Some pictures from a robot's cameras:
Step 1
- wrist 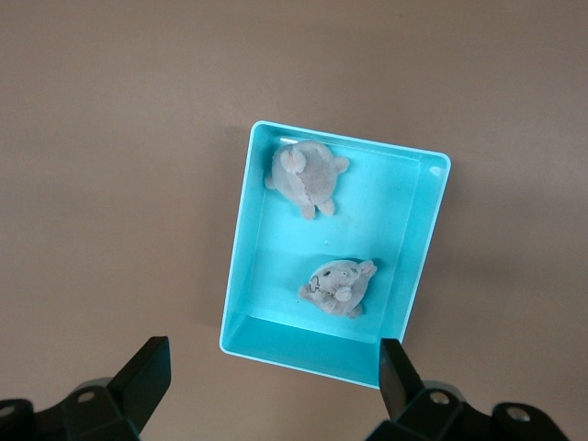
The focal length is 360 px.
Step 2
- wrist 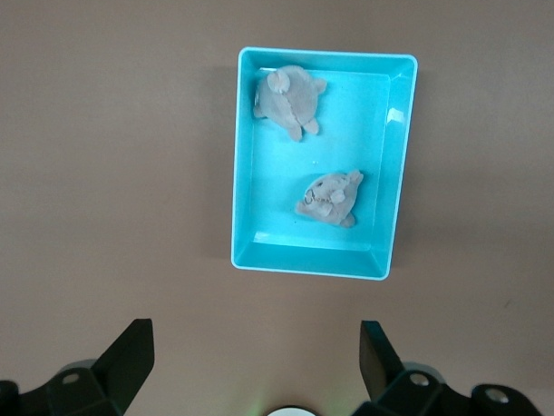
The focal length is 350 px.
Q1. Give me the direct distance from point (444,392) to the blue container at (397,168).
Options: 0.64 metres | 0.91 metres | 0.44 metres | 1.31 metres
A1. 0.44 metres

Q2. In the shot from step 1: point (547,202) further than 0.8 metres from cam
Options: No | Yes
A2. No

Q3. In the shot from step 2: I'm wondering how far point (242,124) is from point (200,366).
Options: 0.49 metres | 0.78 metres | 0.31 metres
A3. 0.49 metres

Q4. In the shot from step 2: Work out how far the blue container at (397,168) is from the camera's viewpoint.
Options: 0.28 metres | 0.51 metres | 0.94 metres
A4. 0.51 metres

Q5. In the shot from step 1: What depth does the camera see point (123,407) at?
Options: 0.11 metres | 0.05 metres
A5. 0.11 metres

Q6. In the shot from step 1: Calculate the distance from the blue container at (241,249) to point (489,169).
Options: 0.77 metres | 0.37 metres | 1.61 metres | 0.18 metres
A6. 0.37 metres

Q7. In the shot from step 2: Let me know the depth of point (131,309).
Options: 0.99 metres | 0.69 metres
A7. 0.69 metres

